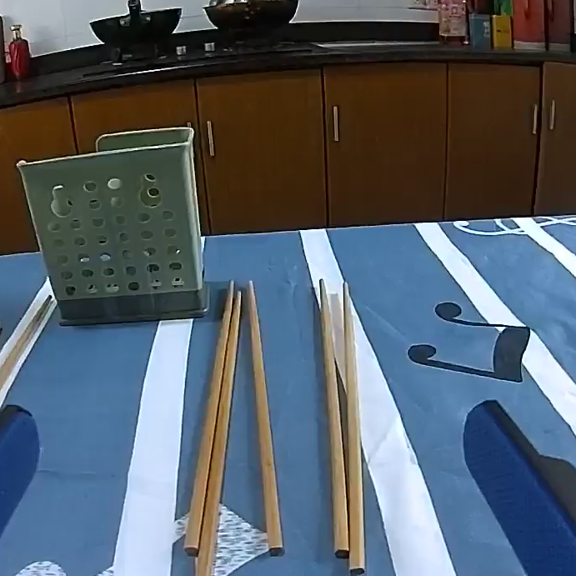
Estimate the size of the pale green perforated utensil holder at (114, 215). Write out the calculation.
True span ≈ 15.7 cm
Edges: (104, 135), (119, 322)
Span in pixels = √((119 - 104)² + (322 - 135)²) = 188 px
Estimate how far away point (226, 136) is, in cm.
149.8
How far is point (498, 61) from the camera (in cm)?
146.3
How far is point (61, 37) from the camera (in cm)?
180.0
